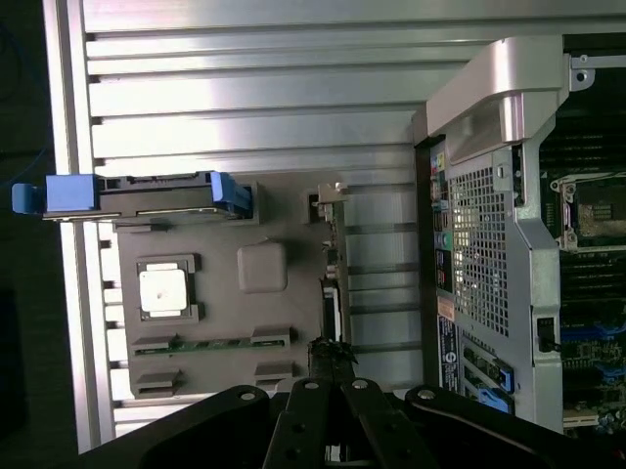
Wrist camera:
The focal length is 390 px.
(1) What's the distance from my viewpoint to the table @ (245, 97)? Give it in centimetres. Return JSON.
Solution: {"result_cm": 37.3}
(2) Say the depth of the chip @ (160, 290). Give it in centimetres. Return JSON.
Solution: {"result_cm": 35.6}
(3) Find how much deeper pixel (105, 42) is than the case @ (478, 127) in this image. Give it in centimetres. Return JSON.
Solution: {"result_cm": 8.8}
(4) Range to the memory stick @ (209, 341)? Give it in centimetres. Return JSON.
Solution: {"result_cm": 37.0}
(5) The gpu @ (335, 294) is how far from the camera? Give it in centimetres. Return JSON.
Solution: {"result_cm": 30.0}
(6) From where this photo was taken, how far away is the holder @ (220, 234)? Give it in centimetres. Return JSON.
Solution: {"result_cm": 37.1}
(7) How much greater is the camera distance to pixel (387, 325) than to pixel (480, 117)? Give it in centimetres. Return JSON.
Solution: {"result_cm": 11.0}
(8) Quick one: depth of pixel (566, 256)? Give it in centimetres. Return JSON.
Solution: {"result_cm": 36.7}
